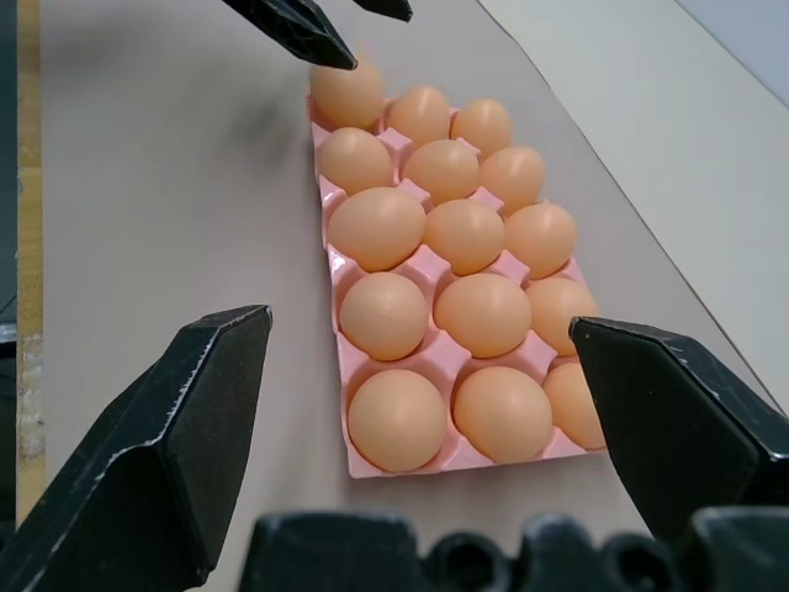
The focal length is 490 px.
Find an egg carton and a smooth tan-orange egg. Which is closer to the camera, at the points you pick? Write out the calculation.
Egg carton: pixel (439, 358), depth ≈ 20.7 cm
Smooth tan-orange egg: pixel (464, 233), depth ≈ 23.5 cm
Depths: 20.7 < 23.5
Answer: egg carton
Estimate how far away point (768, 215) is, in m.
0.419
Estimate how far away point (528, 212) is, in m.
0.262
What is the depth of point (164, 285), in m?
0.227
